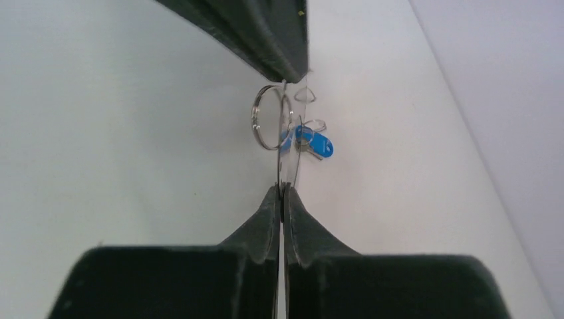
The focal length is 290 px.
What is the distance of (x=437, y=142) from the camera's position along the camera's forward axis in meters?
0.451

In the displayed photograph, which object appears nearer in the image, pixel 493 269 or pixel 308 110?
pixel 308 110

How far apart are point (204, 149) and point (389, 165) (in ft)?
0.768

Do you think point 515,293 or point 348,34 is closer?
point 348,34

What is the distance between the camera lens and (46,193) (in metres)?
0.150

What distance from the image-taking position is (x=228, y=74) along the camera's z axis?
24.4 cm

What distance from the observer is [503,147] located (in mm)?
525

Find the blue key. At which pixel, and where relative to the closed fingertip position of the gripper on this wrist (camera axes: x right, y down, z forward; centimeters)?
(319, 145), offset (3.5, -3.0, 12.2)

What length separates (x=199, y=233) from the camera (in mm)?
192

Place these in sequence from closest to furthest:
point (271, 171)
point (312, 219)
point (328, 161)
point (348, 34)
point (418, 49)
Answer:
point (312, 219)
point (271, 171)
point (328, 161)
point (348, 34)
point (418, 49)

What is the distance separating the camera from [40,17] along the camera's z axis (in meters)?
0.172

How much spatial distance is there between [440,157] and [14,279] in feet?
1.590

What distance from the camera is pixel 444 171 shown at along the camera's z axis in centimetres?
43.8

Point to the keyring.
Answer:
(268, 125)

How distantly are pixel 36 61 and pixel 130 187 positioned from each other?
3.51 inches

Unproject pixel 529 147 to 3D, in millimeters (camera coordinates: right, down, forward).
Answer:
(430, -21, 498)

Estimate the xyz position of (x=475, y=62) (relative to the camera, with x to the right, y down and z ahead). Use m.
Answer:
(0.348, -0.177, 0.515)

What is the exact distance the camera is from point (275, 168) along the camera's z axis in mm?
246

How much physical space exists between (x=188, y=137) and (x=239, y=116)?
0.049m
